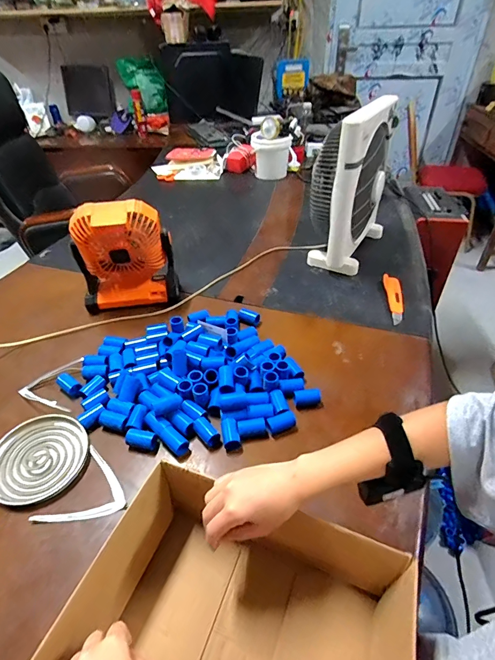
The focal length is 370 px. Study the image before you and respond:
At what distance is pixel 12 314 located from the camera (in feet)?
2.895

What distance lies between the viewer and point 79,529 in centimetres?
51.4

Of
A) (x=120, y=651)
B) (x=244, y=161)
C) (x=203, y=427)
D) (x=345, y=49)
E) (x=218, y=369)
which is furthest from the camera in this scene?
(x=345, y=49)

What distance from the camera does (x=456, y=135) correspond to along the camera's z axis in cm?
219.6

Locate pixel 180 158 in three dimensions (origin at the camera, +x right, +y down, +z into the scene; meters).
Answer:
(-0.313, -0.798, 1.739)

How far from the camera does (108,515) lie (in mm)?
523

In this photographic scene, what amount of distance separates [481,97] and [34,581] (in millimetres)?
2761

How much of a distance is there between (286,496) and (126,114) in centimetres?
269.8

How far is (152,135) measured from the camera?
8.063 ft

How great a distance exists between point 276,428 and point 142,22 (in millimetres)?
2289

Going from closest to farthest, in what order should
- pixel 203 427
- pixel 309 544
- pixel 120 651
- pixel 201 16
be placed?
1. pixel 120 651
2. pixel 309 544
3. pixel 203 427
4. pixel 201 16

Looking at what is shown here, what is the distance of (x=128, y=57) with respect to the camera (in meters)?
2.125

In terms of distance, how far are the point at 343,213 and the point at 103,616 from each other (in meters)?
0.859

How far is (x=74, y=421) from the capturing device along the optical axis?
625 millimetres

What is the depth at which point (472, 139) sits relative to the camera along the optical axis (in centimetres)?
208.7

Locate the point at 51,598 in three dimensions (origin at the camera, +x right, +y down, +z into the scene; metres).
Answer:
(-0.240, 0.329, 0.458)

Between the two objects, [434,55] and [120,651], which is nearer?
[120,651]

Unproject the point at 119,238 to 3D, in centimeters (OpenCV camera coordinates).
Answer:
(-26.4, -18.9, 77.0)

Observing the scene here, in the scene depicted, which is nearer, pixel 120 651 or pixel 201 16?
pixel 120 651

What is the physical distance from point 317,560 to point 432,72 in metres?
2.527

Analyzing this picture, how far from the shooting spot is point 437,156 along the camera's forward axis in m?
2.438

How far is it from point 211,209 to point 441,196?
0.849m

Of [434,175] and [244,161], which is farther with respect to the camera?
[434,175]
